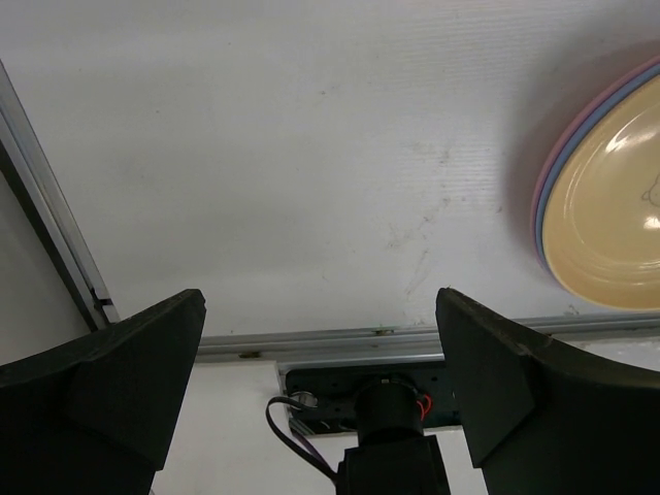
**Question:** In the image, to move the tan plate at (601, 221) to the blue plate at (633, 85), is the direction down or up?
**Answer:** up

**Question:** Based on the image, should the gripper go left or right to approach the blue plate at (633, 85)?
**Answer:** right

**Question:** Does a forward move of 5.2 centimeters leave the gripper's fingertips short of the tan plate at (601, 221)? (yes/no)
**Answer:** yes

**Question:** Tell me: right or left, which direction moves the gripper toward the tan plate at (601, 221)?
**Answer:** right

